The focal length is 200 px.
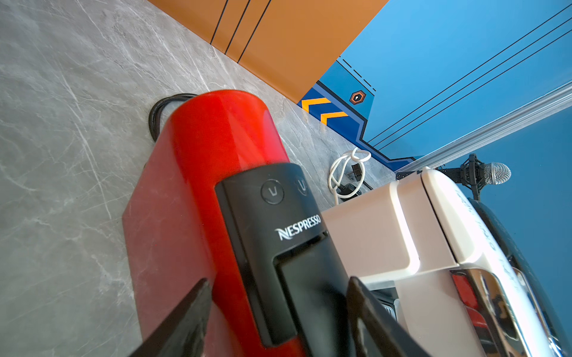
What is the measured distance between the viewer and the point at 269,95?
50.4cm

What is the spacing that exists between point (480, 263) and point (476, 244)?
0.045 feet

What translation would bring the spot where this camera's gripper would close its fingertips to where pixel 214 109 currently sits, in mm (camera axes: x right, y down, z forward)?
(-35, -84, 13)

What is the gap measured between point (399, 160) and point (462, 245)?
771 mm

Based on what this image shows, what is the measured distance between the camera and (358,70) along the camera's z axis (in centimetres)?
54.2

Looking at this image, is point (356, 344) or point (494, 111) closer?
point (356, 344)

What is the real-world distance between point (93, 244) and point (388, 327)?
26.3 centimetres

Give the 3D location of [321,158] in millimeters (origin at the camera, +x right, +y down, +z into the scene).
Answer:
(109, -41, 524)

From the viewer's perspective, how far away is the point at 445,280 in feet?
0.589

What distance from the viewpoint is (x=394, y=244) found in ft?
0.692

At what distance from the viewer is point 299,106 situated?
575mm

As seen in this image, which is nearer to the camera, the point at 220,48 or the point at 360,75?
the point at 220,48

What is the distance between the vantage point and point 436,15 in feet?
1.448

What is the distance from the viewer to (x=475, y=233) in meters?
0.176

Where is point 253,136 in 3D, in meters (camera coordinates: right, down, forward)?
(-0.014, -0.019, 0.107)

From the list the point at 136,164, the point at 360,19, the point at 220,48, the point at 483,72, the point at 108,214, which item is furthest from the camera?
the point at 483,72

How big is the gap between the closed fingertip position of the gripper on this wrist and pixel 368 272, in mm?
171

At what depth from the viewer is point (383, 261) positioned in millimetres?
215

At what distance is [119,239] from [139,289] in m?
0.061

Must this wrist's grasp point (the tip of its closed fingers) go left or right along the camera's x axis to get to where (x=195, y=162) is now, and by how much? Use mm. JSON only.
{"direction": "left", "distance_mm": 43}

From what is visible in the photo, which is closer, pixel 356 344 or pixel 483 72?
pixel 356 344

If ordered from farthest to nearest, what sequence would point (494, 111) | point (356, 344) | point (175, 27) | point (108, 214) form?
point (494, 111) > point (175, 27) > point (108, 214) > point (356, 344)

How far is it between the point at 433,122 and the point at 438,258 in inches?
26.40

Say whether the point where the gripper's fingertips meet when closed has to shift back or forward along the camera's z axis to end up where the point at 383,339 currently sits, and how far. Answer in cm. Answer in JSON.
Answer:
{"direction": "back", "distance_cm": 3.2}

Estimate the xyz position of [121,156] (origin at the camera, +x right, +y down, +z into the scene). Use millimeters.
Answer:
(-198, -22, 250)

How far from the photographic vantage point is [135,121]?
0.279 m
